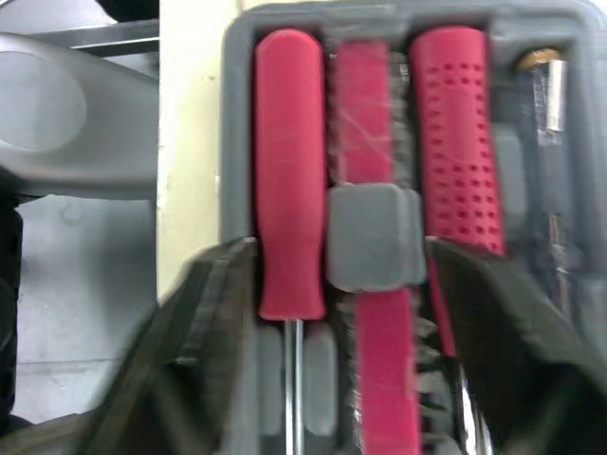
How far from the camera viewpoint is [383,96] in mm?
116

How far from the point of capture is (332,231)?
11.1cm

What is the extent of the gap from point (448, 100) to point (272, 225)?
2.55 inches

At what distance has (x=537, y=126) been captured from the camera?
0.114 m

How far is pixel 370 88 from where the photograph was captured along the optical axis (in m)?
0.116

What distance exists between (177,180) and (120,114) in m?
0.134

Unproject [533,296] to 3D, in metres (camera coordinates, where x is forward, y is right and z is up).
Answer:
(0.066, 0.041, -0.013)

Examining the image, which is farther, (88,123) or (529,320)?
(88,123)

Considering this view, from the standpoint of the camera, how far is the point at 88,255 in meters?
0.763

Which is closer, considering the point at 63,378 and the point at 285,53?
the point at 285,53

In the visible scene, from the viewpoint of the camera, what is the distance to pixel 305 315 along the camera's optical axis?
107 mm

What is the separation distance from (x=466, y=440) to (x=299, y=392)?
4.9 cm

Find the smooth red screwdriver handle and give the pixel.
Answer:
[289, 171]

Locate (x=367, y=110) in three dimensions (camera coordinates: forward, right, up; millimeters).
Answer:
(115, 19, 35)

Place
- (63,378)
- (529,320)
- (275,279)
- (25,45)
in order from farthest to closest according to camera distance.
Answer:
(63,378)
(25,45)
(275,279)
(529,320)

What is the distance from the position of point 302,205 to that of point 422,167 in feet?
0.128

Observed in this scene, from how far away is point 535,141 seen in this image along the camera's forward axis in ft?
0.373

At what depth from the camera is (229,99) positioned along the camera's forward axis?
4.59 inches

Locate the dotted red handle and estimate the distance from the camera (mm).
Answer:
(455, 142), 111 mm
